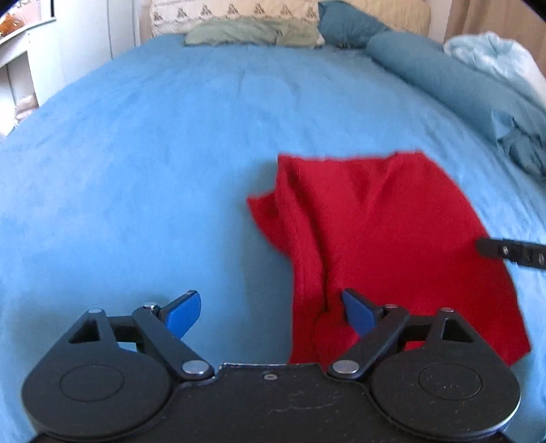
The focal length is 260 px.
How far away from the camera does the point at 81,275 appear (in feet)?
0.518

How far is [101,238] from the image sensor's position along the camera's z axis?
0.183 m

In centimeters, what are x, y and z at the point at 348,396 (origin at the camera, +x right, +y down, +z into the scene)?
(1.8, 3.8, 5.0)

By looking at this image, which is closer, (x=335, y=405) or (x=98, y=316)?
(x=335, y=405)

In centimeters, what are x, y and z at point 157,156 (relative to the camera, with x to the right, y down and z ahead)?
(-13.2, -9.4, 26.3)

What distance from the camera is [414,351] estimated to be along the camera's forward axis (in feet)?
0.203

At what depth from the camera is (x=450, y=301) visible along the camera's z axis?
0.487 ft

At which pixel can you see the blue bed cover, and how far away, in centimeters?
(153,153), 26.9 centimeters

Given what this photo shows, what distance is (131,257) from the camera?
17.5 centimetres

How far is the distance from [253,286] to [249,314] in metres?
0.021

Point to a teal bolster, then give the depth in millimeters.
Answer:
(454,81), 446 millimeters

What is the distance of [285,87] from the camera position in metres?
0.465

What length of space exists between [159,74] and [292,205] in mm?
613

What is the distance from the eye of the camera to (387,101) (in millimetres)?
493

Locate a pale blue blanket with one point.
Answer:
[494, 55]

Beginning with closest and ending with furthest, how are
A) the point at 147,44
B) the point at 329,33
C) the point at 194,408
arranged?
1. the point at 194,408
2. the point at 147,44
3. the point at 329,33

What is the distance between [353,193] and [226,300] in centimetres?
13.2

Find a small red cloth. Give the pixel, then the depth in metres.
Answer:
[382,232], 0.182 metres

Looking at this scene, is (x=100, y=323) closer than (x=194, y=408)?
No

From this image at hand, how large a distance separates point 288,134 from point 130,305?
10.76 inches

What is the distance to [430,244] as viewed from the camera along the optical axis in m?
0.176
